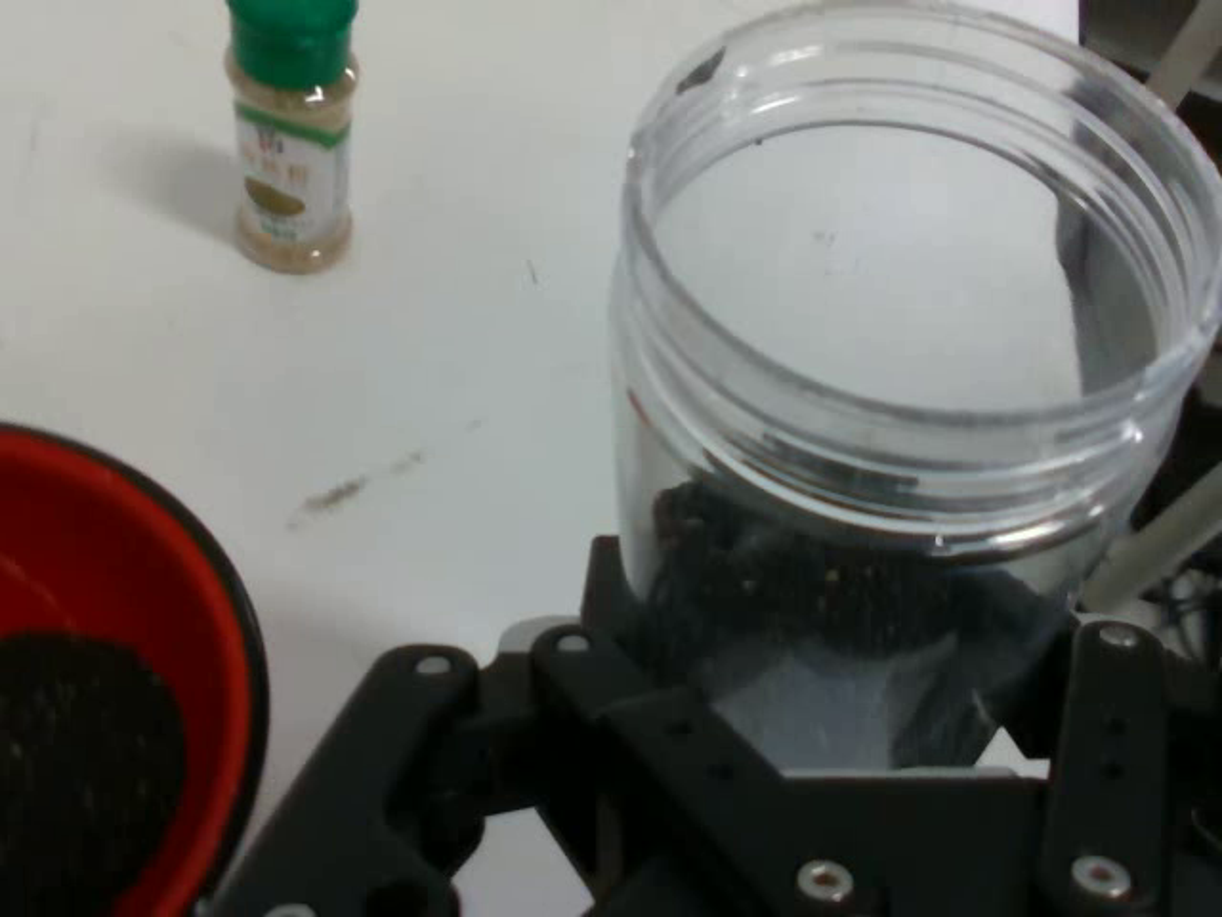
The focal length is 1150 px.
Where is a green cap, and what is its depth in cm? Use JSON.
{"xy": [291, 42], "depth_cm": 32.0}
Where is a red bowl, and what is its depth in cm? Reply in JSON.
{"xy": [107, 558], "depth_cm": 28.6}
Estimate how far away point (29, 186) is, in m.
0.395
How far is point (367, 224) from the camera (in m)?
0.415
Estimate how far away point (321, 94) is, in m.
0.338
